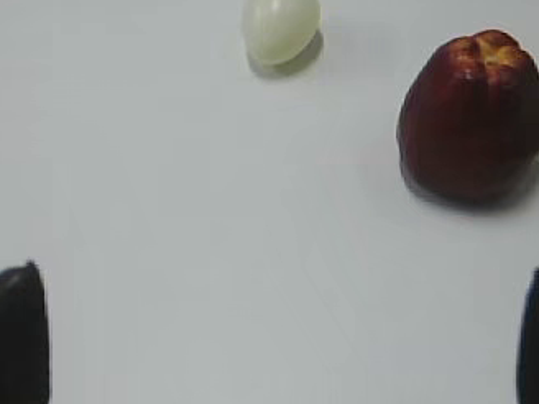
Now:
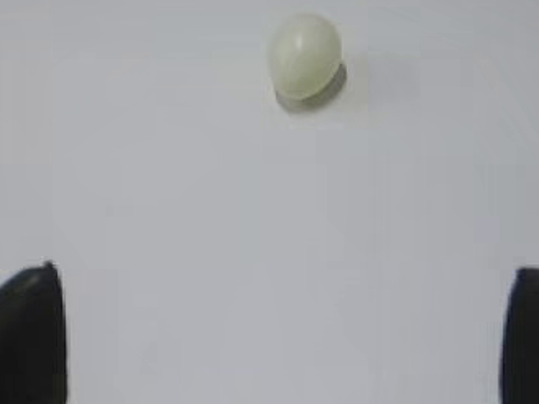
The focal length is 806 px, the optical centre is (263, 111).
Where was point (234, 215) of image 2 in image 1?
[198, 181]
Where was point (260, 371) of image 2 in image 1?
[216, 343]
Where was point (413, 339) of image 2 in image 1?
[375, 316]
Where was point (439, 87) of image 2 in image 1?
[417, 60]
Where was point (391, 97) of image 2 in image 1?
[368, 68]
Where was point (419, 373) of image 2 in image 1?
[380, 351]
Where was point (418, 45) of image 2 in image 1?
[398, 16]
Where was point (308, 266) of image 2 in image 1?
[271, 237]
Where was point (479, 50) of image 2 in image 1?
[460, 24]
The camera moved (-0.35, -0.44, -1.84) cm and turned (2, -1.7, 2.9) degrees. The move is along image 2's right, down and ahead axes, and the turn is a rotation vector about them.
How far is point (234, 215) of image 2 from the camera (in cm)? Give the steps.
Same point in image 1: (198, 181)
Lens distortion: small
Corrected for the turn = (198, 181) rotated by (-2, 1.7, -2.9) degrees = (226, 212)
Disparity in x = 226 - 234 = -8 px, too small to triangulate
Depth: about 46.9 cm
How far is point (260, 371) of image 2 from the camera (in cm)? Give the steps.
Same point in image 1: (216, 343)
Lens distortion: small
Corrected for the turn = (216, 343) rotated by (-2, 1.7, -2.9) degrees = (252, 375)
Disparity in x = 252 - 260 = -8 px, too small to triangulate
Depth: about 39.8 cm
